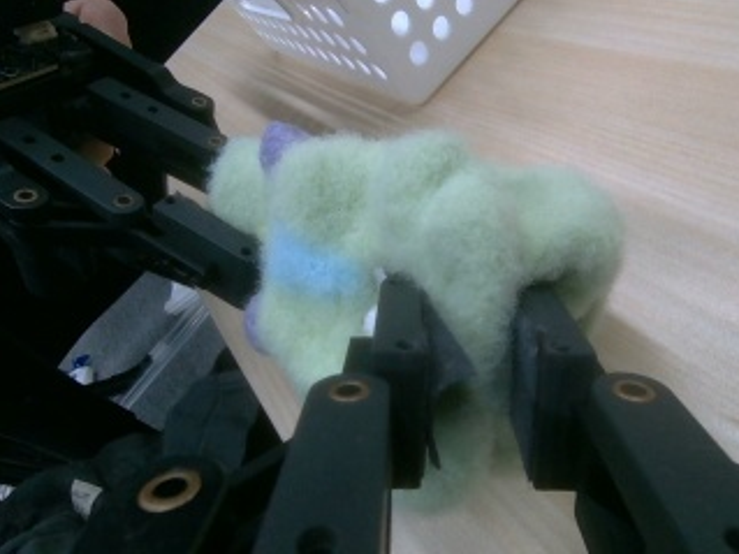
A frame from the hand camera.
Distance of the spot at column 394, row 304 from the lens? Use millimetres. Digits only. 87
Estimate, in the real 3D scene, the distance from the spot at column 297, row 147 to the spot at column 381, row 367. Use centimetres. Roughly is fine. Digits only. 5
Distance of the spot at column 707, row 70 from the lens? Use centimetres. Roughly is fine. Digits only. 15
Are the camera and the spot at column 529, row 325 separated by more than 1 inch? yes
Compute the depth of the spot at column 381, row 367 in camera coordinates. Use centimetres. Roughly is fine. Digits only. 7
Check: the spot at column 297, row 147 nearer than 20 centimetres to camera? yes
